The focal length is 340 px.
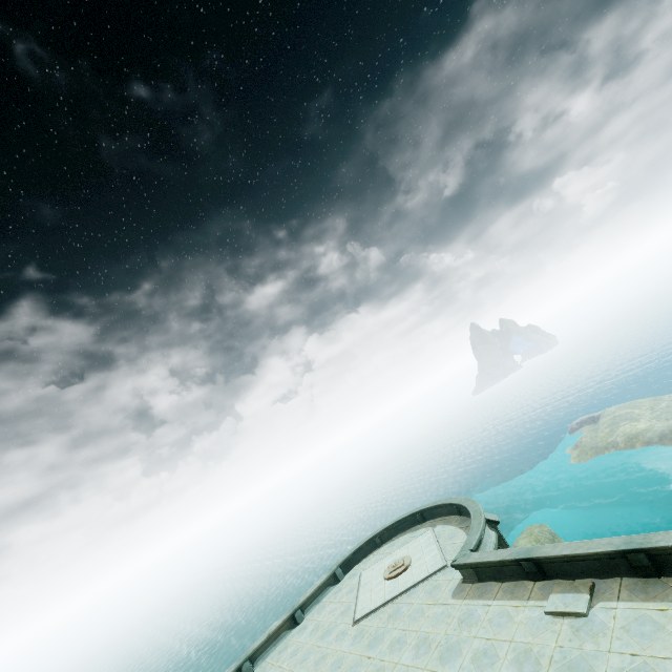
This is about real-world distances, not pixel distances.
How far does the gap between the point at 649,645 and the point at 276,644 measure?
19227 mm

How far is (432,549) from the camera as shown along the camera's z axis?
19609mm

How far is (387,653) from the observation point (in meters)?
13.7

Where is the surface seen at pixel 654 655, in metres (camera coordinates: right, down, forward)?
(7.68, 7.70, 8.09)

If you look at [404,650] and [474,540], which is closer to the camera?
[404,650]

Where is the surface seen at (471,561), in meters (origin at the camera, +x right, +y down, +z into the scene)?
(5.90, 9.78, 14.59)

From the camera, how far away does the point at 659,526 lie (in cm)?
3022

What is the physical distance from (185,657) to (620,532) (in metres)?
94.2

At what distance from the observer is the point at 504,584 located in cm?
1347

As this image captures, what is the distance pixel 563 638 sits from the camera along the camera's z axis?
985 centimetres

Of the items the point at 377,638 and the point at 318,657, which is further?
the point at 318,657

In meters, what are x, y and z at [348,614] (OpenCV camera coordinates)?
(0.66, 15.31, 18.45)

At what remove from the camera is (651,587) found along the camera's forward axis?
32.0 ft

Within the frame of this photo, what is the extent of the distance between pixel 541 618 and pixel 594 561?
2.59 meters

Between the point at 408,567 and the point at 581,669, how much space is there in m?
11.6

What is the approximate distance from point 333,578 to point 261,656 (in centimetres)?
600

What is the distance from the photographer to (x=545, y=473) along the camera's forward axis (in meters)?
47.4

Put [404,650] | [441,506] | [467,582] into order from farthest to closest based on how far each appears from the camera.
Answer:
[441,506] > [467,582] > [404,650]

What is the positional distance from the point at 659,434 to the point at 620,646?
40545 mm

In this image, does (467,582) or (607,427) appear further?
(607,427)

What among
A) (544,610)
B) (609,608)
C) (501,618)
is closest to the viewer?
(609,608)

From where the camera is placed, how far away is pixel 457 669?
11008 mm

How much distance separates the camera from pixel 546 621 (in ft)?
35.3
